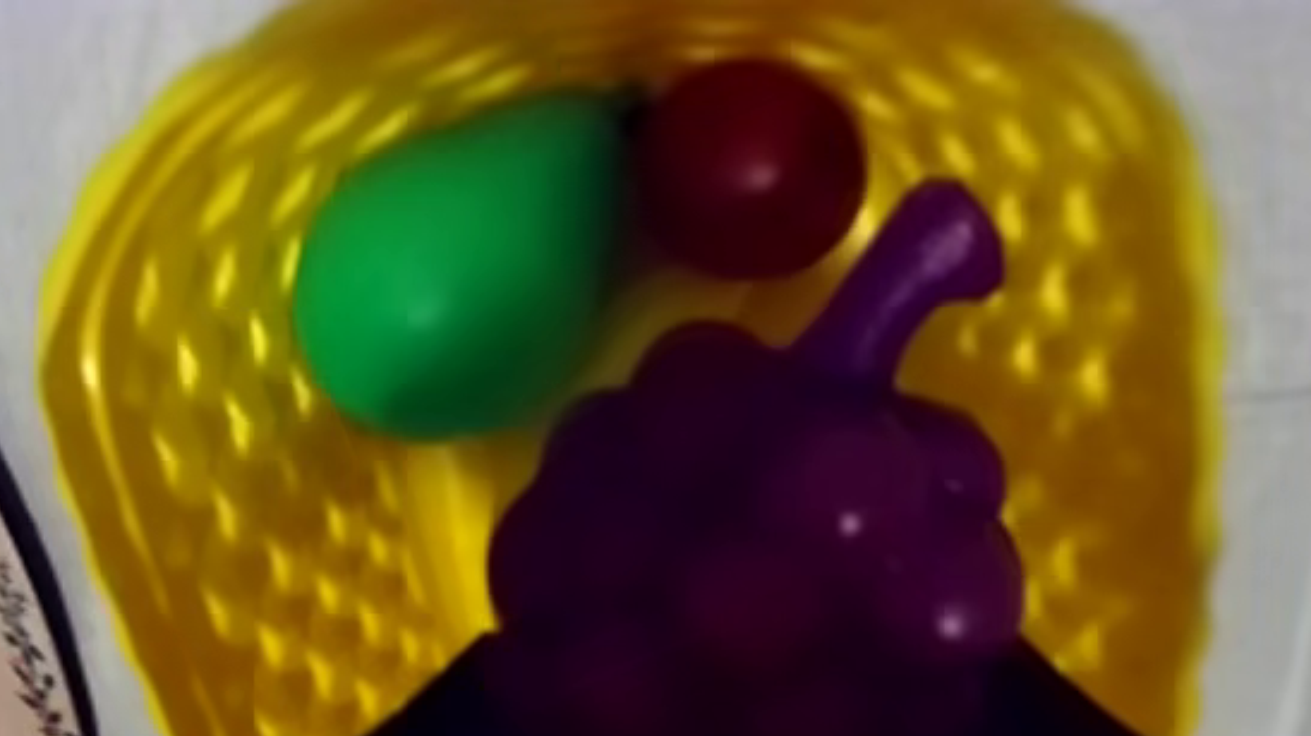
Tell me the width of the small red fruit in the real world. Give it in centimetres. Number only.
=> 4.6
